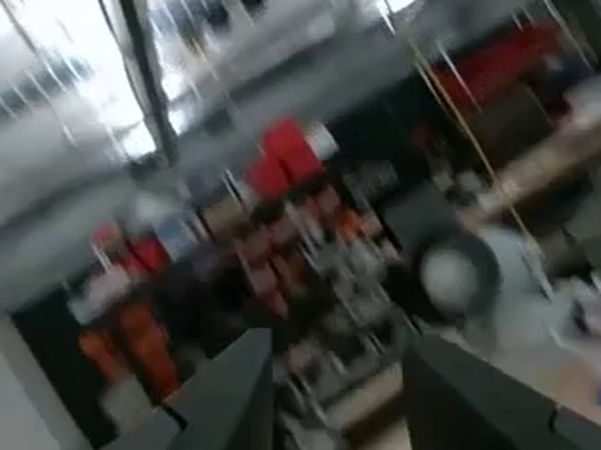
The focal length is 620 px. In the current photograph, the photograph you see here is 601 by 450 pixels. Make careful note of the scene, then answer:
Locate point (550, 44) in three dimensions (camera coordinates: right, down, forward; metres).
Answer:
(1.554, -1.123, 3.947)

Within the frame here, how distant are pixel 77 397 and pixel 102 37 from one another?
2.372 m

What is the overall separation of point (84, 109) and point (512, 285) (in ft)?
9.872

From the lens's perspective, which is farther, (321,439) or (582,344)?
(321,439)

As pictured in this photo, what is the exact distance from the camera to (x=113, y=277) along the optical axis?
8.766ft

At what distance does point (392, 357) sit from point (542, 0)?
3436 millimetres

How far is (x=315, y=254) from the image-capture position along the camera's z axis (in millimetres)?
2332

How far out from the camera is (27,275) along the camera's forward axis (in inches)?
156.68

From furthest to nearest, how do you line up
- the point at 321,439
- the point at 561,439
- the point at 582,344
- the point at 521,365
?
1. the point at 321,439
2. the point at 521,365
3. the point at 582,344
4. the point at 561,439

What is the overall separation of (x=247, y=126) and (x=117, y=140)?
2.805 ft

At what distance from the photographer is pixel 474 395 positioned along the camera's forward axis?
78 mm

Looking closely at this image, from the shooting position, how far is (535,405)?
75 mm

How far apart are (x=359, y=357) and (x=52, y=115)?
198.2 centimetres

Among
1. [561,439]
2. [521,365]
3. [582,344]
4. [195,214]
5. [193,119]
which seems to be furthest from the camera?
[193,119]

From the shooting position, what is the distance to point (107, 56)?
3025mm

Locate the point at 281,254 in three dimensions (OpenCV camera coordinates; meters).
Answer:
(-0.076, 0.113, 2.353)

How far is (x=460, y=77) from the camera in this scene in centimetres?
390.0

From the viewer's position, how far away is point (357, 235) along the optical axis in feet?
7.915

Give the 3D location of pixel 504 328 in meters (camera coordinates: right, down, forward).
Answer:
(0.212, 0.109, 0.650)

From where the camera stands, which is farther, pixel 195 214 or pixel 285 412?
pixel 195 214

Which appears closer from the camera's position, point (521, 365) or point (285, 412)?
point (521, 365)

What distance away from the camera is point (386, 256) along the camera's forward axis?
2.413 meters

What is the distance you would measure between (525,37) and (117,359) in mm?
3108
